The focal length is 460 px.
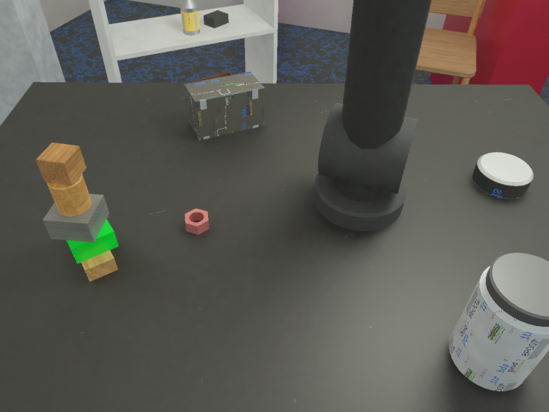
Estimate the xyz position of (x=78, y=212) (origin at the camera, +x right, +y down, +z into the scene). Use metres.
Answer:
(-0.235, 0.008, 0.551)

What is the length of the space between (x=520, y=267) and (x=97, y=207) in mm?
477

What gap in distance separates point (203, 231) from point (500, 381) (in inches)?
16.04

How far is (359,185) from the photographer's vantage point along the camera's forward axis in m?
0.634

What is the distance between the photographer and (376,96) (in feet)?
1.721

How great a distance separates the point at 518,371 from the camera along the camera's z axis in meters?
0.452

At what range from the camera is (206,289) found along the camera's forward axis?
57.9cm

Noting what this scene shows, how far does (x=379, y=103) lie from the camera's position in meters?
0.530

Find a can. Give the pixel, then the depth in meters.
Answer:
(502,175), 0.702 meters

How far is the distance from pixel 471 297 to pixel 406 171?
334mm

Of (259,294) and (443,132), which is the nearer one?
(259,294)

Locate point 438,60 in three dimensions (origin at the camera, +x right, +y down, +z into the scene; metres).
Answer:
(0.684, -0.607, 1.886)

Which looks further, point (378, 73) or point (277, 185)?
point (277, 185)

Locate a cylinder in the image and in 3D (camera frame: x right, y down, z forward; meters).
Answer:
(71, 197), at (-0.236, -0.010, 0.533)

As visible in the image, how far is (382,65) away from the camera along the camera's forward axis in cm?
49.3

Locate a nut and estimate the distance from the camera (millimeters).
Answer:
(195,217), 663 millimeters

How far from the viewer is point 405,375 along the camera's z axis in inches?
19.62

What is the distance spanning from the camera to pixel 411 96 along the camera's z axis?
0.949 m

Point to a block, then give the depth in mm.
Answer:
(79,223), 546 mm

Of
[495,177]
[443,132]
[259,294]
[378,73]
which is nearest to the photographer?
[378,73]

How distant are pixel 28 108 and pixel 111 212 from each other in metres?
0.370
